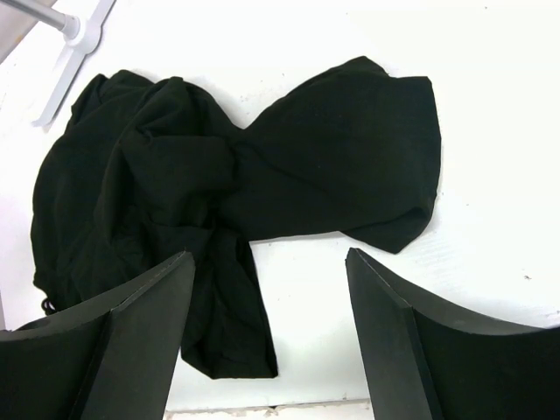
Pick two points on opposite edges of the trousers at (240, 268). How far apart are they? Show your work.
Actual size ~ 28.5 cm
Endpoints: (232, 123), (246, 376)
Size in the image = sqrt((246 - 232)**2 + (376 - 123)**2) = 253 px
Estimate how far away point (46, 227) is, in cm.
53.4
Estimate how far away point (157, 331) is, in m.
0.11
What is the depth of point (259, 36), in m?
0.39
